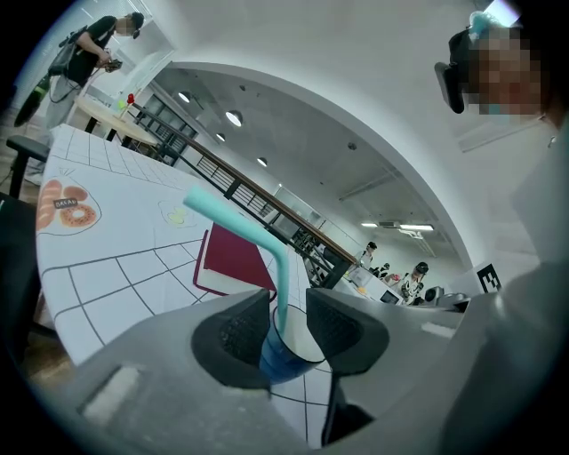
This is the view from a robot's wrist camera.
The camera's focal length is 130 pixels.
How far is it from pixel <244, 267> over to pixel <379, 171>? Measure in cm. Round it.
They're about 394 cm apart.
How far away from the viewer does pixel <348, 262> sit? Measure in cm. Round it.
Close to 113 cm.
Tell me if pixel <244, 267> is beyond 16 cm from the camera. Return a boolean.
True
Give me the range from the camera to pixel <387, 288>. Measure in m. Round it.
Roughly 1.36 m.
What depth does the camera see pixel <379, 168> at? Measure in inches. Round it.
112 in from the camera.
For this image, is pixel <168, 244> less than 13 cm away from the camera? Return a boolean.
False
